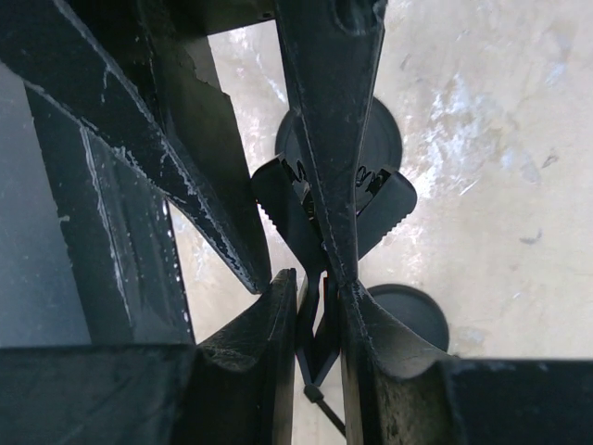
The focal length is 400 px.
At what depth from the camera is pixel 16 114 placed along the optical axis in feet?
1.27

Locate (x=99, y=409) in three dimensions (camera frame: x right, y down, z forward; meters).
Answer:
(-0.019, 0.018, 0.041)

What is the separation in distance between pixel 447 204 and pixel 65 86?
0.33 metres

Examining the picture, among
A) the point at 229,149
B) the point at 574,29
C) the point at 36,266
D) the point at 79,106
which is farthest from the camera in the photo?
the point at 36,266

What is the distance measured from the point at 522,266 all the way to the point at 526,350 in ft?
0.30

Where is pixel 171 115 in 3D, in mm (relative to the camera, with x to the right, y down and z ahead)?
(-26, -22, 86)

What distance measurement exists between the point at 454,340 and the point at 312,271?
1.030ft

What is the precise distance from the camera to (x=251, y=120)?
0.36 metres

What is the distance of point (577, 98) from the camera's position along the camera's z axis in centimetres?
31.2

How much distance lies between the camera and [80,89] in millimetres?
70

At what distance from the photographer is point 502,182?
1.113ft

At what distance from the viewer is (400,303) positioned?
371mm

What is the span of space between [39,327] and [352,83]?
0.50 meters

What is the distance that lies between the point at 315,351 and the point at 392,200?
0.193ft

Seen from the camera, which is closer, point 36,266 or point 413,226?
point 413,226

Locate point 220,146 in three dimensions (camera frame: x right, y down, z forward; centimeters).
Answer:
(-2.1, -2.1, 11.3)

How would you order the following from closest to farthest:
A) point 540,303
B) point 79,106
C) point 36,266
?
point 79,106 < point 540,303 < point 36,266

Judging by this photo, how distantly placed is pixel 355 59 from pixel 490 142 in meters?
0.31

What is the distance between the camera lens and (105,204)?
40.0 centimetres

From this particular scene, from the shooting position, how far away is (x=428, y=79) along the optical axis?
32.7 centimetres

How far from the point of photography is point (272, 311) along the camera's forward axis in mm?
107

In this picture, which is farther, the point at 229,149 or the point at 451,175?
the point at 451,175

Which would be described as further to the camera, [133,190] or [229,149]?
[133,190]
